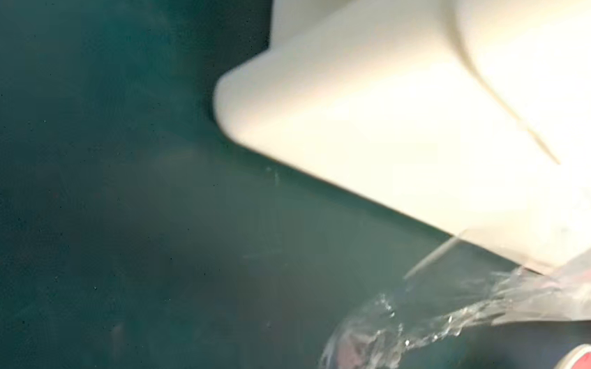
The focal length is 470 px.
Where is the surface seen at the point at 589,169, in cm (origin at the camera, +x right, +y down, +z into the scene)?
(6.2, -0.3, 9.0)

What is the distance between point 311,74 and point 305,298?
52 millimetres

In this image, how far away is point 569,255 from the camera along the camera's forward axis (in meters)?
0.153

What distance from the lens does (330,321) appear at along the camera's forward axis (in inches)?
4.50

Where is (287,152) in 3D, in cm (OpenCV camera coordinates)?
(-0.1, -0.5, 10.1)

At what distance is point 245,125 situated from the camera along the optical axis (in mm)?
94

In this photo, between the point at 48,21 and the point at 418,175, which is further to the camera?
the point at 418,175

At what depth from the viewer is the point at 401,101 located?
0.076m

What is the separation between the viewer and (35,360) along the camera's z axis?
7.4 cm

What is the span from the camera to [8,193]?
7.6cm

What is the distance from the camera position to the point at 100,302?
0.266ft

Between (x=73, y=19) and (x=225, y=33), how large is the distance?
0.095 feet

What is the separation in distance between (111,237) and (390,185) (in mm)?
59

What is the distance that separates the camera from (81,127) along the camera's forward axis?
0.084m

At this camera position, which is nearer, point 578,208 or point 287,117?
point 287,117

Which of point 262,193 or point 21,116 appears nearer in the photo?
point 21,116

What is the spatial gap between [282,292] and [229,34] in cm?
5.2

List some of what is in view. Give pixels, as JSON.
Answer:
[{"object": "plastic wrap", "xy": [484, 307]}]
